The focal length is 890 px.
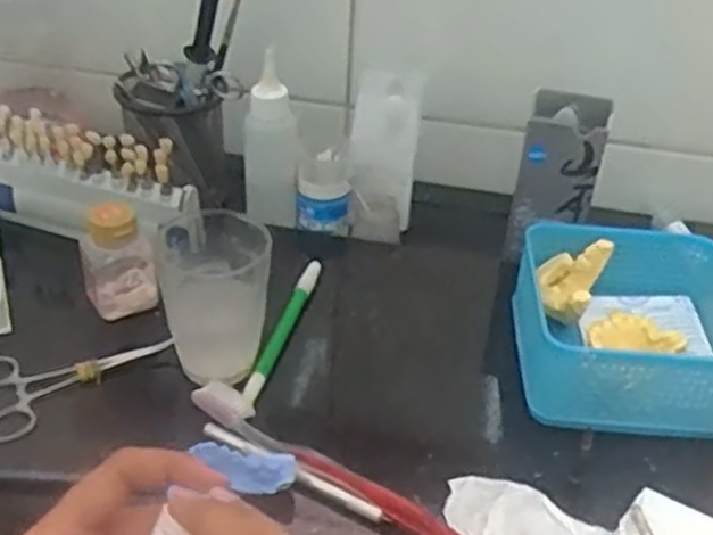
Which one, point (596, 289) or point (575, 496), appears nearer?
point (575, 496)

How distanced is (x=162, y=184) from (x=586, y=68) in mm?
368

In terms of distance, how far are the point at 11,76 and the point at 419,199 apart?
1.318ft

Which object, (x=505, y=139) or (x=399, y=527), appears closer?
(x=399, y=527)

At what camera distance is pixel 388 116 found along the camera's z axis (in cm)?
67.7

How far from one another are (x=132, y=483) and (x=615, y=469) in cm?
29.0

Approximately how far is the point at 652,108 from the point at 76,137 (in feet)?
1.539

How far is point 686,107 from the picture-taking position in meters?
0.750

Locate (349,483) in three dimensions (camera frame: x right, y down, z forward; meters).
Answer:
(-0.004, 0.117, 0.483)

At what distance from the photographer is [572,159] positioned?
24.41 inches

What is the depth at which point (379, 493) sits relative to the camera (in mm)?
480

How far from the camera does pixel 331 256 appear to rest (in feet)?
2.327

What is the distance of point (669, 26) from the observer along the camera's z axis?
0.717m

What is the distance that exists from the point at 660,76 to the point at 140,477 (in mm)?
575

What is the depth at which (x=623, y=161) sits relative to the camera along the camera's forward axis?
0.741 meters

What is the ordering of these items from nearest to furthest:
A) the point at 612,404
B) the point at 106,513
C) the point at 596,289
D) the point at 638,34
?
the point at 106,513 → the point at 612,404 → the point at 596,289 → the point at 638,34

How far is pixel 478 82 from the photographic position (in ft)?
2.427

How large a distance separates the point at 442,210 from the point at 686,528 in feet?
1.178

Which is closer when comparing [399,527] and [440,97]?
[399,527]

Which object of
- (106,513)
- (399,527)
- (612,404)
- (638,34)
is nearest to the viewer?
(106,513)

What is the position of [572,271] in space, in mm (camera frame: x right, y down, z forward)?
(149, 3, 612)

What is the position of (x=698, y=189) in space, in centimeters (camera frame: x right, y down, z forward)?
(29.0, -6.6, 75.2)

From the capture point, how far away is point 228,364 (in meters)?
0.540
